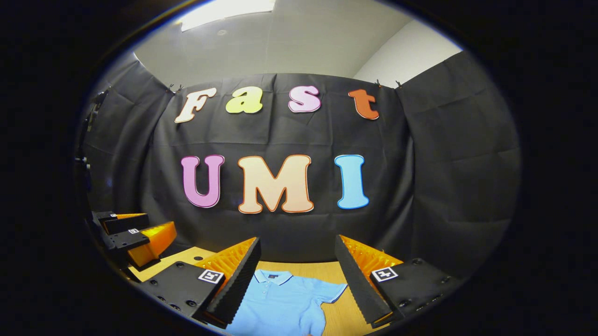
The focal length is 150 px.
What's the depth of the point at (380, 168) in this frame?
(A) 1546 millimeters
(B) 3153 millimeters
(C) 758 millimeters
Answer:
(C) 758 millimeters
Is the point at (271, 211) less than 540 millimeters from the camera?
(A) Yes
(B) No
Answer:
(B) No
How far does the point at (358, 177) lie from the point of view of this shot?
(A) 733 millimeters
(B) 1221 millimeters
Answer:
(A) 733 millimeters
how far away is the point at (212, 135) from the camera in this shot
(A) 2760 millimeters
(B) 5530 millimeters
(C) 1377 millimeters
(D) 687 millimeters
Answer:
(D) 687 millimeters
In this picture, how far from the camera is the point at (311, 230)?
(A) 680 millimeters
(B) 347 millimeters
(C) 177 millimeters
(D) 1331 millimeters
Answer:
(A) 680 millimeters
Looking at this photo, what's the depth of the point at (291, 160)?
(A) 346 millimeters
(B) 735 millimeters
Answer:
(B) 735 millimeters
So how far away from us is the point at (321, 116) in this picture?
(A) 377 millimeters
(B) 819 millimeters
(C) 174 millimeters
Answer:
(B) 819 millimeters
